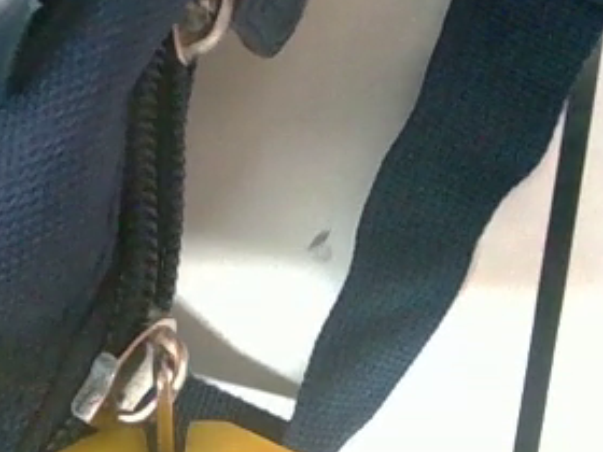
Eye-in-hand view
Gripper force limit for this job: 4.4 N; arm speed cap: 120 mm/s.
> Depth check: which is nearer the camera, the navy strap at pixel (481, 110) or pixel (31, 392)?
pixel (31, 392)
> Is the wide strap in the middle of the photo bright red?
No, it's dark navy blue.
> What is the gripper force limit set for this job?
The gripper force limit is 4.4 N.
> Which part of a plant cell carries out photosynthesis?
The chloroplast
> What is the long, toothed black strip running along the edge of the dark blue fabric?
A zipper
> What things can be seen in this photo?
A dark blue bag, zipper, metal zipper pulls, straps, yellow gripper tips, pale surface
